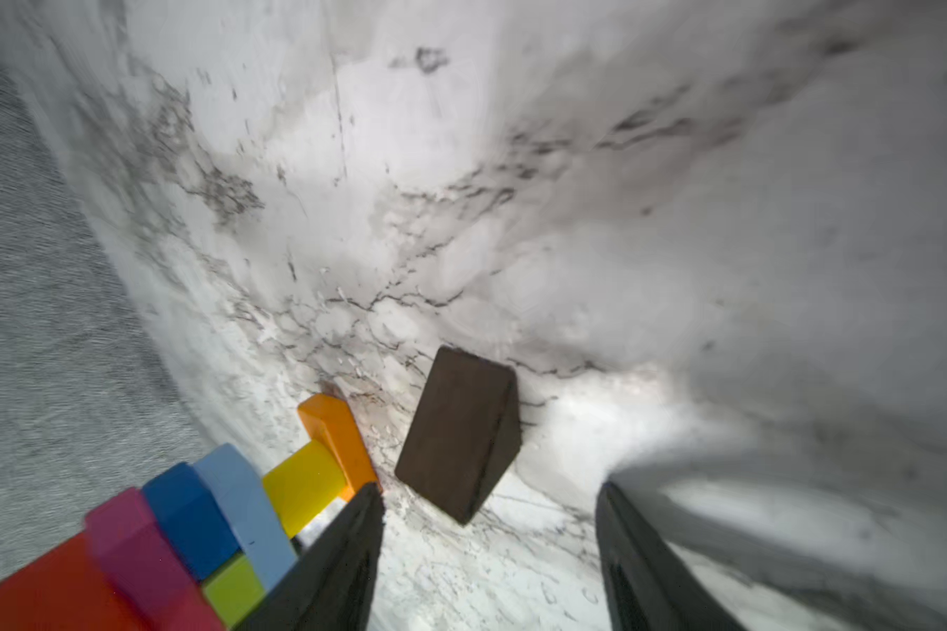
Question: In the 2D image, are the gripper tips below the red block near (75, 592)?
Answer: No.

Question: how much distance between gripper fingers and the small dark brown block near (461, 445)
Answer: 16mm.

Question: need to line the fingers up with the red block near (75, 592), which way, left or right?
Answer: Left.

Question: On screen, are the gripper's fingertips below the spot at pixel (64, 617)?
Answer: No.

